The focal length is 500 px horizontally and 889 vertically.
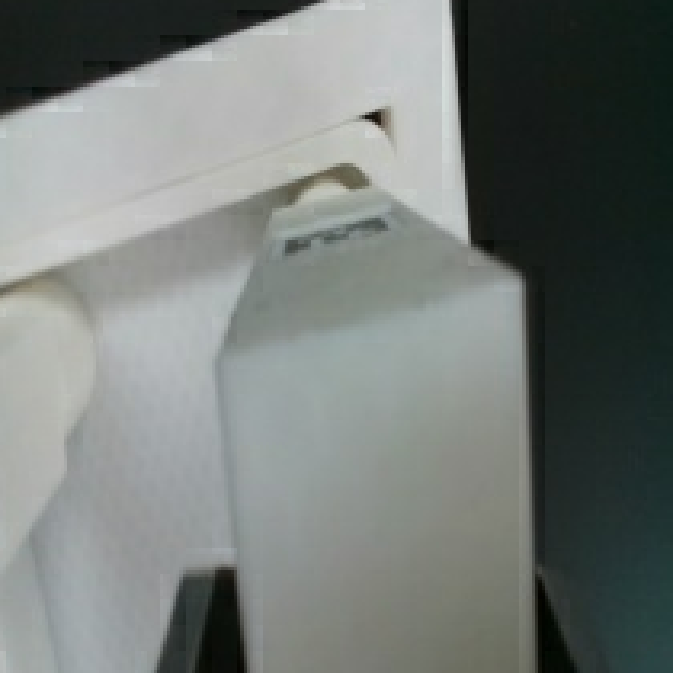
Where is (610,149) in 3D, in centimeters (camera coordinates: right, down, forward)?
(10.5, -4.0, 19.3)

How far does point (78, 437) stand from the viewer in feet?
0.633

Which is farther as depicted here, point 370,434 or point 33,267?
point 33,267

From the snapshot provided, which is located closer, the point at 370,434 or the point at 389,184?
the point at 370,434

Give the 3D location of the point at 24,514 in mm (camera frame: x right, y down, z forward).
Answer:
(-86, 28, 142)

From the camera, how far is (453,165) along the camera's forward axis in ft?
0.533

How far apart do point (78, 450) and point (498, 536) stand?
172 mm

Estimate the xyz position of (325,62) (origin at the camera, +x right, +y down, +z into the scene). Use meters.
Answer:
(-0.003, -0.047, 0.156)

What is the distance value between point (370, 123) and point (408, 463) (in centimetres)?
10.3

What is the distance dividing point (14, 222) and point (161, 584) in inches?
3.69

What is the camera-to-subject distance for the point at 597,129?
19.2 centimetres

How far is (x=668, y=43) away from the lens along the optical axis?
0.622 feet

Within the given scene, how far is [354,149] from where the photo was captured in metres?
0.160

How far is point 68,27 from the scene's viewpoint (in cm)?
17.4

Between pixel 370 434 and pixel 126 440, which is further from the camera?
pixel 126 440

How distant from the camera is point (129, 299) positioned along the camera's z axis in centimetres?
18.7

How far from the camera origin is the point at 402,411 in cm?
6.8

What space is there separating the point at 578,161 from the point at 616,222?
22 mm

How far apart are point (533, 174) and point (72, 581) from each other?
0.200m

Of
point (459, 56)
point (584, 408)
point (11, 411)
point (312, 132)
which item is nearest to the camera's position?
point (11, 411)

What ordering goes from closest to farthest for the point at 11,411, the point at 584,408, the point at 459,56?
the point at 11,411 → the point at 459,56 → the point at 584,408

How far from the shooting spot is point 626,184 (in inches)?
7.71
